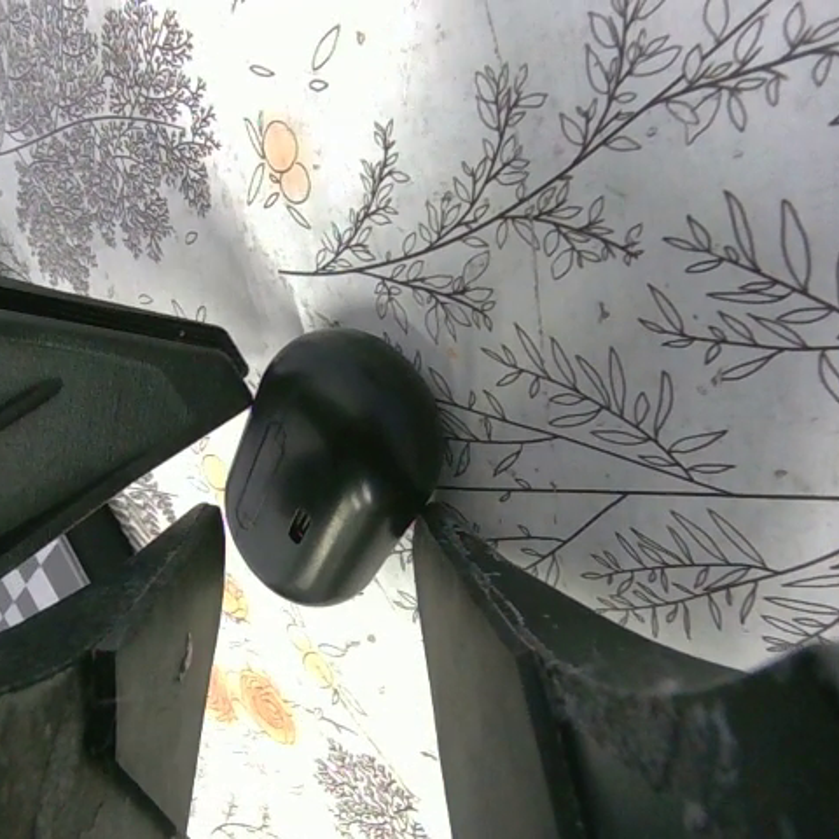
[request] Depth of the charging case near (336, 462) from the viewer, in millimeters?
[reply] 128 millimeters.
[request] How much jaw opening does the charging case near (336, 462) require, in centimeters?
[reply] 3.7 centimeters.
